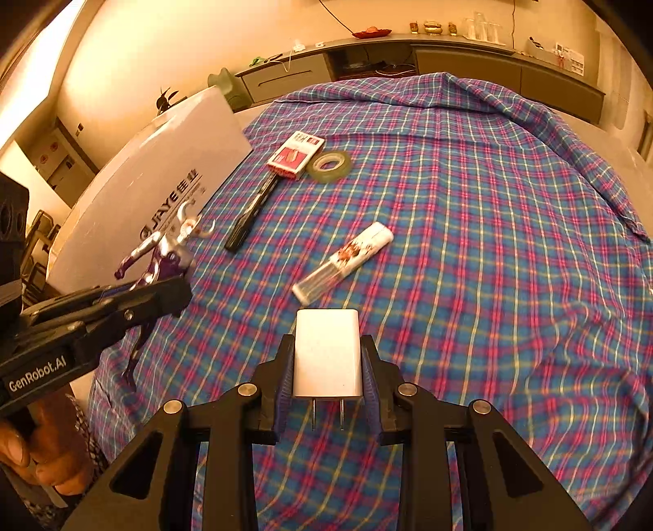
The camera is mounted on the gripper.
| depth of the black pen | 24.0 cm |
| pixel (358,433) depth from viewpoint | 12.6 cm |
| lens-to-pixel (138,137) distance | 30.3 cm |
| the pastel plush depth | not in view |
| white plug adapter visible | yes |
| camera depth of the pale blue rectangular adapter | not in frame |
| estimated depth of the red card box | 26.4 cm |
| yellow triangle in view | no |
